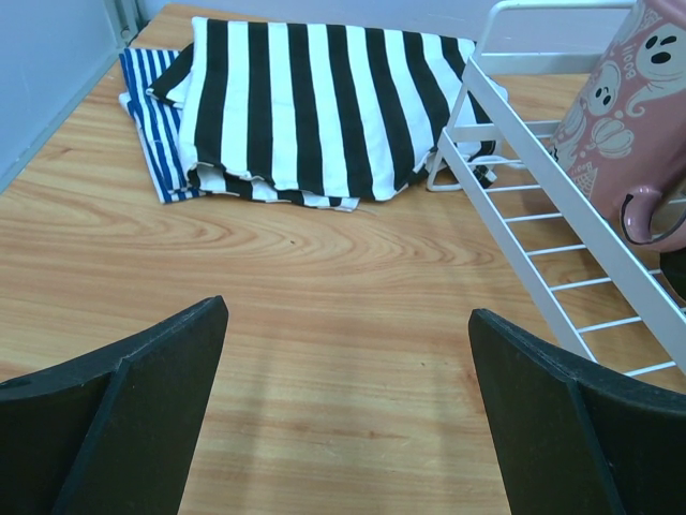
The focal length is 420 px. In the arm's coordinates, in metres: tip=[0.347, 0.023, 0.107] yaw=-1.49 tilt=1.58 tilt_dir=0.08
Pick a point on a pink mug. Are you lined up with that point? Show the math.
Pink mug: pixel (617, 144)
Spot straight below the gripper: (329, 411)
Gap right in the picture ≈ 0.155 m
Gap up in the picture ≈ 0.127 m
Picture right, in the arm's axes = (cos(yaw), sin(yaw)) = (cos(-1.49), sin(-1.49)) = (0.081, -0.997)
Picture up, in the arm's axes = (-sin(yaw), cos(yaw)) = (0.997, 0.081)
Move = gap right · picture right + gap up · picture up = 0.155 · (0.081, -0.997) + 0.127 · (0.997, 0.081) = (0.139, -0.144) m
Goal = tip + move = (0.347, 0.023) + (0.139, -0.144) = (0.486, -0.121) m
Distance to move = √(0.139² + (-0.144)²) = 0.200 m
Lined up (within 0.02 m)? 0.200 ≥ 0.02, so no
